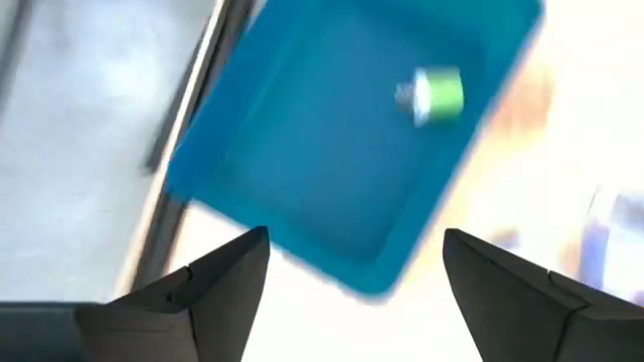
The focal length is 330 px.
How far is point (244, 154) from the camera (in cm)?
29.9
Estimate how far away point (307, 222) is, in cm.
29.2
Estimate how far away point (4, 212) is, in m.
0.349
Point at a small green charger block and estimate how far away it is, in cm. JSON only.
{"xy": [430, 96], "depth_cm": 27.6}
